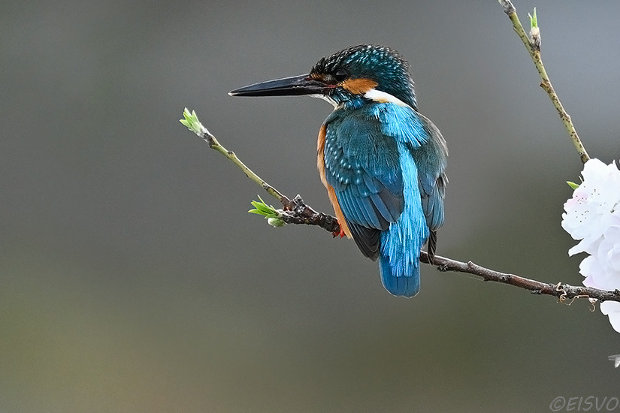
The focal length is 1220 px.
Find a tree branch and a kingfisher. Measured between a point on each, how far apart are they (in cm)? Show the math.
Tree branch: pixel (537, 58), depth ≈ 50.7 cm
Kingfisher: pixel (376, 158), depth ≈ 65.7 cm
Offset across the image ≈ 7.4 cm
Depth offset = 65.7 - 50.7 = 15.0 cm
Straight-line distance = sqrt(offset across the image^2 + depth offset^2) = sqrt(7.4^2 + 15.0^2) = 16.7 cm
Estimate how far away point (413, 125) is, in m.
0.681
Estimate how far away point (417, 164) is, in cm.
65.9
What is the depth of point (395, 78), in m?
0.708
